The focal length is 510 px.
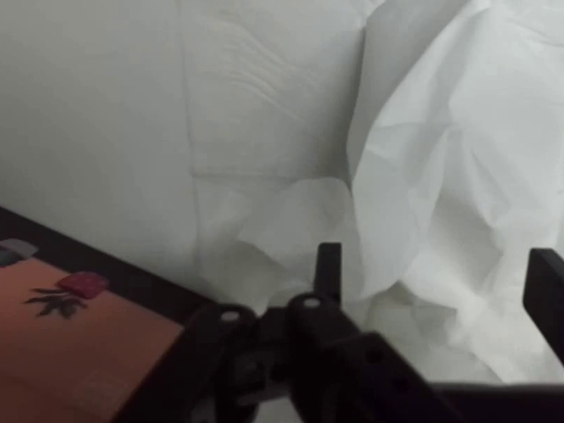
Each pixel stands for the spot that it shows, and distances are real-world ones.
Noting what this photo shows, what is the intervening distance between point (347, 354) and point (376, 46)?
213 millimetres

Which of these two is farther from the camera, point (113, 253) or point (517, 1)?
point (113, 253)

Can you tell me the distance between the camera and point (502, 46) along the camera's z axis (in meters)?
0.255

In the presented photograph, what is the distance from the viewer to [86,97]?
33.2cm

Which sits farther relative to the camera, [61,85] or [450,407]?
[61,85]

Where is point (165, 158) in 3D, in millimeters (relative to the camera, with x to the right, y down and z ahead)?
(-71, -33, 330)

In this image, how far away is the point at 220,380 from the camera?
0.324 ft

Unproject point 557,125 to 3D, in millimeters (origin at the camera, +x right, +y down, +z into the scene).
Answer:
(147, -46, 259)

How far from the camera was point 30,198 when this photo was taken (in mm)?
367

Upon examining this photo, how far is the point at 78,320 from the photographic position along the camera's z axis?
0.294m

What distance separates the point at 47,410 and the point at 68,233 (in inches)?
5.89

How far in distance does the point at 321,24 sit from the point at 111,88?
135mm

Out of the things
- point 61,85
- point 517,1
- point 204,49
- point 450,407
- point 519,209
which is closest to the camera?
point 450,407

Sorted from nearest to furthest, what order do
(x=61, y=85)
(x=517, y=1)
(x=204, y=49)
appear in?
(x=517, y=1) → (x=204, y=49) → (x=61, y=85)

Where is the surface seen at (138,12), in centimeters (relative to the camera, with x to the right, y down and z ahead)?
(-8.1, -11.4, 30.6)

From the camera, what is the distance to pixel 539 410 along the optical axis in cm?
8.5

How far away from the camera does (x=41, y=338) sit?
274 mm

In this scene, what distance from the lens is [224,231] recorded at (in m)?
0.334

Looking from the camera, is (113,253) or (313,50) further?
(113,253)

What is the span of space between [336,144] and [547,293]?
0.571 ft

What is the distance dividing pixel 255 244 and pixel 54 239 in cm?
13.7

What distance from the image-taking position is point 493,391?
3.60 inches
